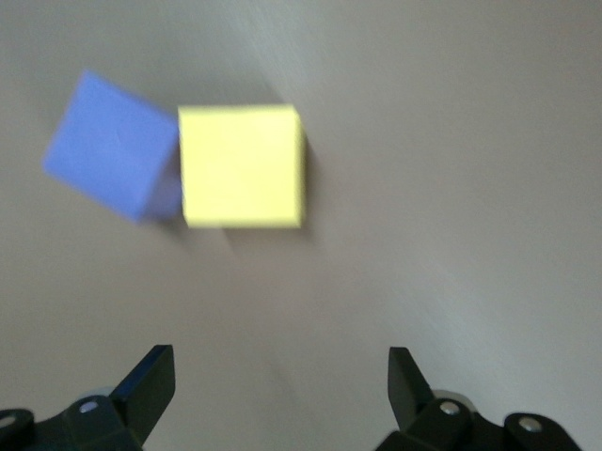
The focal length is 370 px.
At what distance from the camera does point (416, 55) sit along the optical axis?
0.786ft

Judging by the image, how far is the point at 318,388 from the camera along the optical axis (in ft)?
0.916

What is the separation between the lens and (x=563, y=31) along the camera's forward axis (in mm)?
234

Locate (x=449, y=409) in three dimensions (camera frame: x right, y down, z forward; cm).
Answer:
(4.1, 5.1, 10.3)

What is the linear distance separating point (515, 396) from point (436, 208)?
15.8 cm

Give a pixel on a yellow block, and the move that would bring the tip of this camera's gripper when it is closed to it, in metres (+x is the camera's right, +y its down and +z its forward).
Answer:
(242,165), offset (-0.023, -0.096, 0.032)

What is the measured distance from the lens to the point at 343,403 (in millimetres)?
280

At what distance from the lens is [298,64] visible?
0.799 ft

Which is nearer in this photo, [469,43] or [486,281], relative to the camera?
[469,43]

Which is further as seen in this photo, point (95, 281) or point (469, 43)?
point (95, 281)

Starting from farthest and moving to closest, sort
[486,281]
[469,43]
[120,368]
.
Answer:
[120,368] → [486,281] → [469,43]

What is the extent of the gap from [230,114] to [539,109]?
0.666ft

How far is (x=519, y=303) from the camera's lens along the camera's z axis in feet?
0.860

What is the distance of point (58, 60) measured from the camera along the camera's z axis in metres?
0.250

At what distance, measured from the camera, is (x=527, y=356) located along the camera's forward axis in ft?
0.880

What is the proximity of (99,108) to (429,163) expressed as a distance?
205mm

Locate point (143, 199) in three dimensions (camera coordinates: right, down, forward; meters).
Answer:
(-0.090, -0.017, 0.203)

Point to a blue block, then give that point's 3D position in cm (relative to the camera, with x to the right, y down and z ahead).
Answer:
(113, 146), at (-10.5, -4.6, 19.9)

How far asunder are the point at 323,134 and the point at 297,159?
0.055 m
